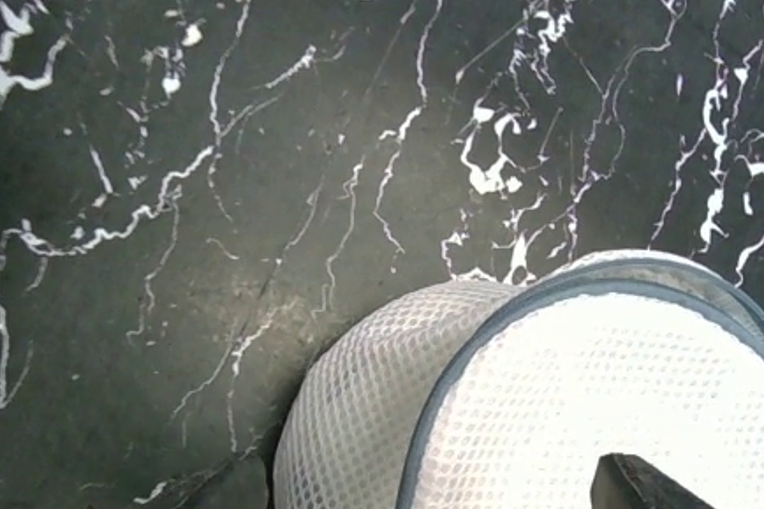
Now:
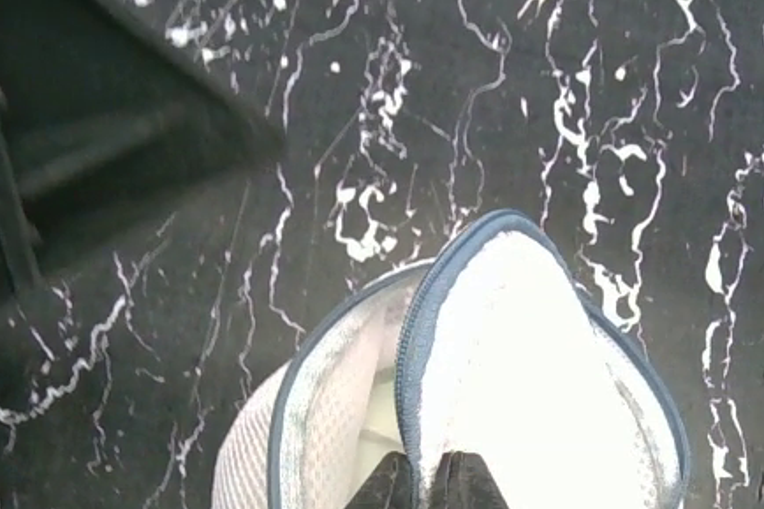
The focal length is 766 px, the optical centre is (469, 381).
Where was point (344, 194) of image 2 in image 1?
[481, 113]
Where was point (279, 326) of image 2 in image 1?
[378, 238]
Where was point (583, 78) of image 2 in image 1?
[740, 75]
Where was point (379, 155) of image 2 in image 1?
[527, 83]
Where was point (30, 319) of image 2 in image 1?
[92, 136]
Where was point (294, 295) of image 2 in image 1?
[404, 208]
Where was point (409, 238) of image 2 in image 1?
[534, 186]
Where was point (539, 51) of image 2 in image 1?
[708, 30]
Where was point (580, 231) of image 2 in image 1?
[695, 236]
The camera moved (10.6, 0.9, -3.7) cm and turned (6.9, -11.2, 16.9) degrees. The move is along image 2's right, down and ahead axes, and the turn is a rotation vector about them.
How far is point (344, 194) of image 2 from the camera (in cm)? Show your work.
Same point in image 1: (481, 113)
Lens distortion: small
Without the rotation = (481, 113) rotated by (-6.9, 11.2, -16.9) degrees = (564, 195)
Parallax in x = 564 - 344 = 220 px
Pixels from centre = 564 - 469 = 95 px
Depth = (focal length × move right - pixels from centre × move ahead) / parallax = (766 × 10.6 - 95 × (-3.7)) / 220 = (8119.6 - (-351.5)) / 220 = 8471.1 / 220 = 38.5 cm
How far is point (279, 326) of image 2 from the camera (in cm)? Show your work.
Same point in image 1: (378, 238)
Lens distortion: small
Without the rotation = (378, 238) rotated by (-6.9, 11.2, -16.9) degrees = (503, 342)
Parallax in x = 503 - 279 = 224 px
Pixels from centre = 503 - 469 = 34 px
Depth = (focal length × move right - pixels from centre × move ahead) / parallax = (766 × 10.6 - 34 × (-3.7)) / 224 = (8119.6 - (-125.8)) / 224 = 8245.4 / 224 = 36.8 cm
